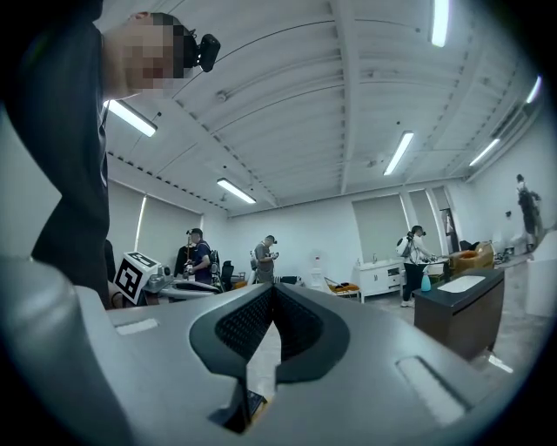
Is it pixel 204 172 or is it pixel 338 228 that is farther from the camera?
pixel 338 228

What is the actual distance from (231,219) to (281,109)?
149.43 inches

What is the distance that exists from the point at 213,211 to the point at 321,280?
3.645 meters

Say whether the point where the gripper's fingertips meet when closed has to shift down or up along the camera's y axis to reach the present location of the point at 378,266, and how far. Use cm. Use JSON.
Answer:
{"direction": "down", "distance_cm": 95.3}

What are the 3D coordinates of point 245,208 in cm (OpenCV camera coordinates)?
(-98.8, -33.6, 424.2)

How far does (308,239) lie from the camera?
11.239ft

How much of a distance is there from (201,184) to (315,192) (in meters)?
2.914

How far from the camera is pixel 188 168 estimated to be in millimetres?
2193

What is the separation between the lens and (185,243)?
3.110m

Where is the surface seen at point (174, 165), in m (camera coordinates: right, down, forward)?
(-1.912, -1.014, 2.020)

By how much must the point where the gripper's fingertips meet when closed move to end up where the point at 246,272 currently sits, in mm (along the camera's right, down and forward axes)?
(-879, 1563, 3670)

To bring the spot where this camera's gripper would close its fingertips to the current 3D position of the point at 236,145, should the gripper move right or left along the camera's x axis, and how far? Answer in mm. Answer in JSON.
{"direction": "left", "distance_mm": 608}

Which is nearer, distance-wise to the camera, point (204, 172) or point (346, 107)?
point (346, 107)

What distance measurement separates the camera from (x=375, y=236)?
287.6 centimetres

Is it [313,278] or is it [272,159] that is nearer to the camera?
[272,159]

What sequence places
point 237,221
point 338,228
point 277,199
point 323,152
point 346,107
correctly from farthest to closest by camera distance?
point 237,221 > point 277,199 > point 338,228 > point 323,152 > point 346,107

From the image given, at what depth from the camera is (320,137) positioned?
5.813 ft

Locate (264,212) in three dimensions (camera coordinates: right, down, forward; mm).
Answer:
(-372, -185, 4100)

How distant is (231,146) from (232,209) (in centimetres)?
280.3

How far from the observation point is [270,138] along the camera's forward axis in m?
1.787

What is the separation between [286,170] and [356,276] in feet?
9.284

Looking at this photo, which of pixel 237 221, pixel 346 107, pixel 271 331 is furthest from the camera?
pixel 237 221

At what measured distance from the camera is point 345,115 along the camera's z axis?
1352mm

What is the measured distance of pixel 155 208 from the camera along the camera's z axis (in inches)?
95.19

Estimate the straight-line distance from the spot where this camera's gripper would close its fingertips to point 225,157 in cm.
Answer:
223.3

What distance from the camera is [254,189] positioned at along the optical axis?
119.67 inches

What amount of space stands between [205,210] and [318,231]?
327.9cm
